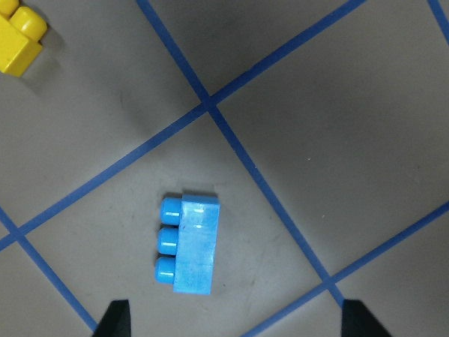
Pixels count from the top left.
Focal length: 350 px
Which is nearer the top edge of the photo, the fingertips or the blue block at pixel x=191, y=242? the blue block at pixel x=191, y=242
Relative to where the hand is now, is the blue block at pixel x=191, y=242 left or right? left
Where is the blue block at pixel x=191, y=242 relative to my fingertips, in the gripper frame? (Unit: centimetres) left 3 cm; down 2 cm; forward 17 cm
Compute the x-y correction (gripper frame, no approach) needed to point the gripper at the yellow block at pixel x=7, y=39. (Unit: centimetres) left 19 cm; up 16 cm
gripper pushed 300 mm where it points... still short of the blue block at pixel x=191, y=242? no
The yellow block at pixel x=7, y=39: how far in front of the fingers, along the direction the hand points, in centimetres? 15 cm
